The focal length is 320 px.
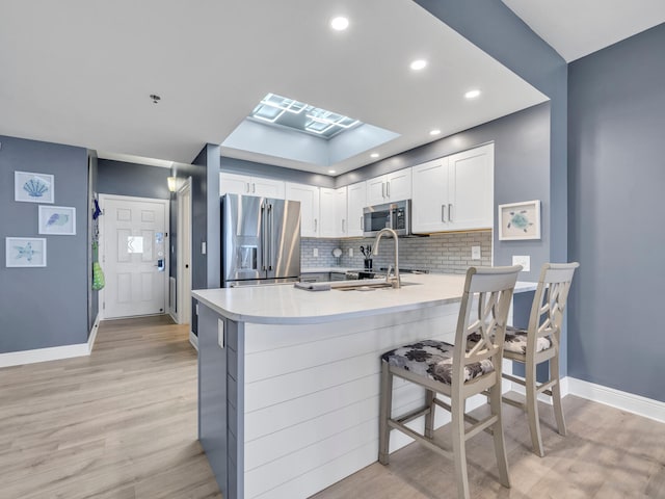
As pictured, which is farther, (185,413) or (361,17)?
(185,413)

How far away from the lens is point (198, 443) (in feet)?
6.37

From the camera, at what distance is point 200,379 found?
1882mm

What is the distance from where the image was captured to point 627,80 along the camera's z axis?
237 cm

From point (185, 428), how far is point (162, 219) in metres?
4.56

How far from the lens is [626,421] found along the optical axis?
2.20 metres

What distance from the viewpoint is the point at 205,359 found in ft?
5.80

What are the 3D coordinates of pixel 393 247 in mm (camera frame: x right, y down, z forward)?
(850, -22, 4480)

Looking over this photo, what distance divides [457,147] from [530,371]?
7.15ft

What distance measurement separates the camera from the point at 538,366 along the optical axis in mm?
2623

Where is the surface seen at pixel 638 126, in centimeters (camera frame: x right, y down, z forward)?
(221, -89, 232)

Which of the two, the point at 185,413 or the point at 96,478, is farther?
the point at 185,413

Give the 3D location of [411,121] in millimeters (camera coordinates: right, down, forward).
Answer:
(715, -1155, 2885)

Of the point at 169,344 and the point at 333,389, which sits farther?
the point at 169,344

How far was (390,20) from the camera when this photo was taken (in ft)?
5.19

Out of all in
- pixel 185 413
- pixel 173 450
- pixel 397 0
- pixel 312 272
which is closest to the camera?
pixel 397 0

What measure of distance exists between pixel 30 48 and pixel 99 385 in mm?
2529

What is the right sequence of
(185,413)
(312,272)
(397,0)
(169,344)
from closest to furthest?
(397,0), (185,413), (169,344), (312,272)

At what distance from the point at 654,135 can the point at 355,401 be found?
2.73 metres

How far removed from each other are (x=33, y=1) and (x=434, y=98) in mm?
2346

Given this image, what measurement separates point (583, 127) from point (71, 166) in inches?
195

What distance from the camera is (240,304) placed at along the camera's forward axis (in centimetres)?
137

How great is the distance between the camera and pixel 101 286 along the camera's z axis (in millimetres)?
4070
